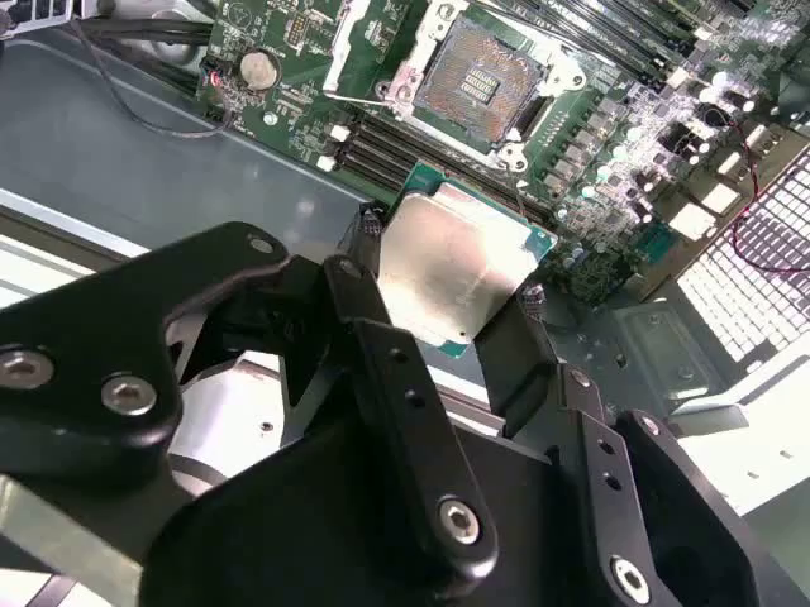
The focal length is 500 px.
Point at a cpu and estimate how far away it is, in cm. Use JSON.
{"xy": [462, 252], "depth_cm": 15.1}
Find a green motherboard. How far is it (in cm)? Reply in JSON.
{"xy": [608, 139], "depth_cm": 29.9}
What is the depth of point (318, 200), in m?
0.294
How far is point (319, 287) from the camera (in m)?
0.112
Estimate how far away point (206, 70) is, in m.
0.270
